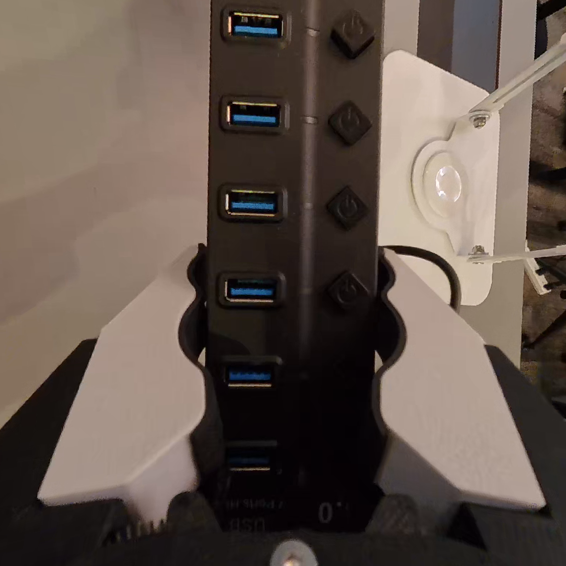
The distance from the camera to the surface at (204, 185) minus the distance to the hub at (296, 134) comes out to 18.3 cm.
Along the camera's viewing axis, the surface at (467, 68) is 41.5 cm out.
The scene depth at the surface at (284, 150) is 10.4 cm.
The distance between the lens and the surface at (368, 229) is 10.7 cm.
